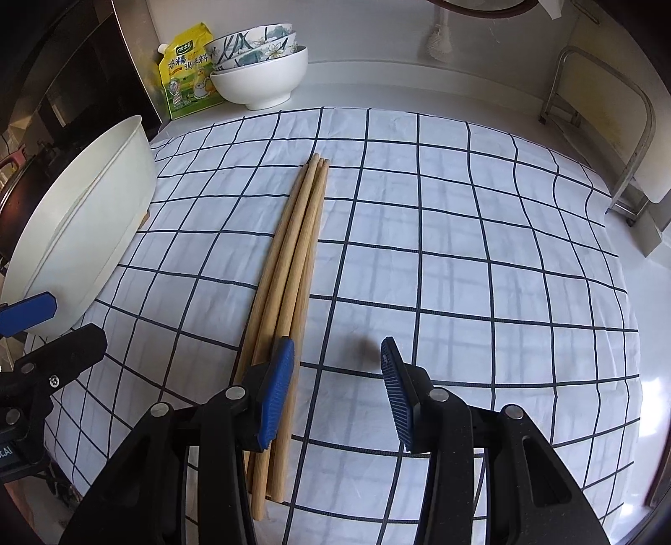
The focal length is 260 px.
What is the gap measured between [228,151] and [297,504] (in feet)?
0.960

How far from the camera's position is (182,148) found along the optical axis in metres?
0.245

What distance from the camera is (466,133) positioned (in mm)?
177

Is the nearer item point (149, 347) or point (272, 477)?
point (272, 477)

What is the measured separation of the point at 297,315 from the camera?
0.137 m

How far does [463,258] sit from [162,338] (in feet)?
0.659

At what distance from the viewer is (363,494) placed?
9.4 cm

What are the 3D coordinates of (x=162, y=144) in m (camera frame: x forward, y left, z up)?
(0.268, 0.253, 0.206)

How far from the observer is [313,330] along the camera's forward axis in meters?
0.136

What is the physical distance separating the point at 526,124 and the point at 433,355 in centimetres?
37.8

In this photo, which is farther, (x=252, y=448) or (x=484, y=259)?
(x=484, y=259)

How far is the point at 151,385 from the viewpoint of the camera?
0.405 feet

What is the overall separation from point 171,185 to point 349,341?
0.796 feet

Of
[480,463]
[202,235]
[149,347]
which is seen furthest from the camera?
[202,235]

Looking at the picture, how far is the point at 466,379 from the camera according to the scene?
11.6 cm

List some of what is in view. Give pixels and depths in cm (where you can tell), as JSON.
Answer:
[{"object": "white-and-blue checked cloth", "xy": [461, 252], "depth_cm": 15.1}, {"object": "metal rack", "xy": [643, 144]}]

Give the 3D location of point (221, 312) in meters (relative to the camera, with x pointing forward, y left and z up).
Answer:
(0.144, 0.069, -0.016)

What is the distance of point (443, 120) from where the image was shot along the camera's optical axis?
18.3 centimetres
